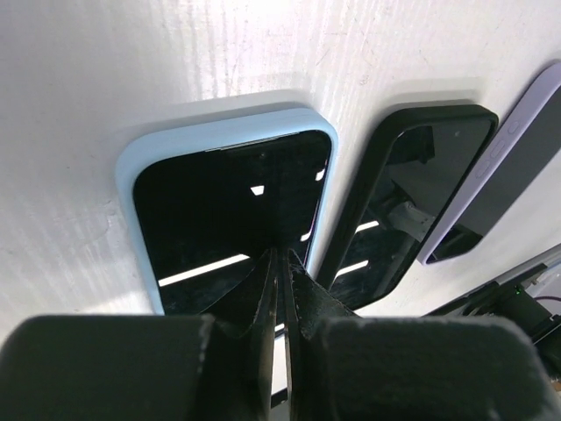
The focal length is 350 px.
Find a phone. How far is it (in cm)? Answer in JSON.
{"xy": [215, 193], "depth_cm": 11.4}
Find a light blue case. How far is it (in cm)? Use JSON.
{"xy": [156, 146], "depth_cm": 9.8}
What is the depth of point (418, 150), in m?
0.15
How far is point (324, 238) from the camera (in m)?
0.18
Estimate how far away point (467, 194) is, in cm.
21.9
